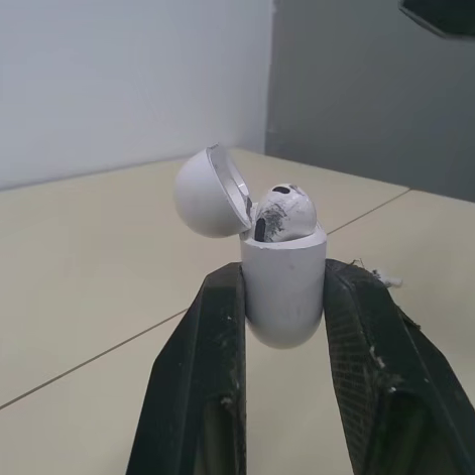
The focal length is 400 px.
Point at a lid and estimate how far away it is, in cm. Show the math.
Position in the image: (210, 191)
Endpoints: (192, 159), (230, 235)
Size in the image = √((230 - 192)² + (235 - 159)²) = 85 px
Actual size ≈ 2.0 cm
Depth = focal length · actual size / size in the image = 400 · 2.0 / 85 = 9.4 cm
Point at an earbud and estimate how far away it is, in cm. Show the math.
Position in the image: (286, 216)
Endpoints: (256, 212), (316, 212)
Size in the image = 316 - 256 = 60 px
Actual size ≈ 1.3 cm
Depth = focal length · actual size / size in the image = 400 · 1.3 / 60 = 8.7 cm
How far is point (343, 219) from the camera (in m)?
0.527
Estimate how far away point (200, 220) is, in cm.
9.2
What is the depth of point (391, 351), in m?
0.064
